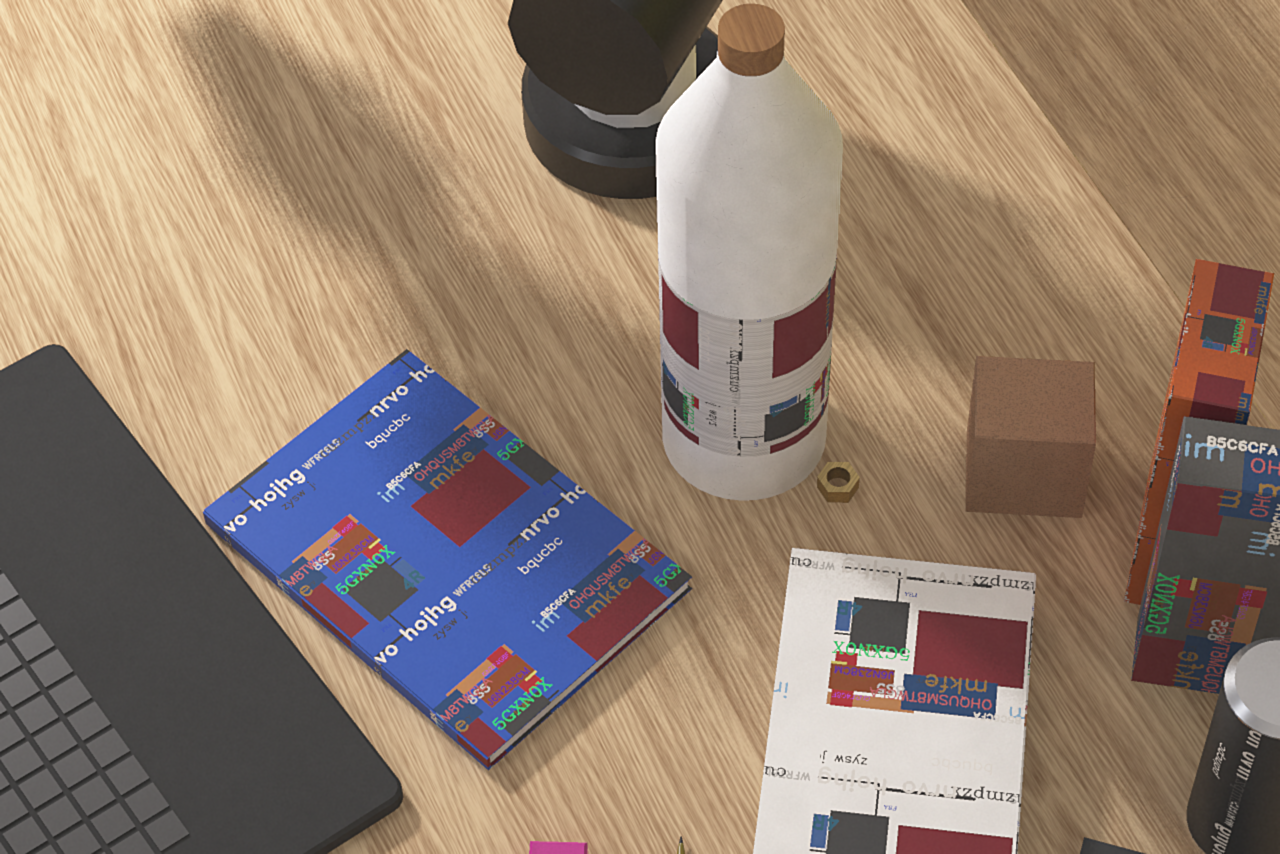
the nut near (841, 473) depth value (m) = 1.51
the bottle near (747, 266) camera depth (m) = 1.34
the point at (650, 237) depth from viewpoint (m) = 1.61
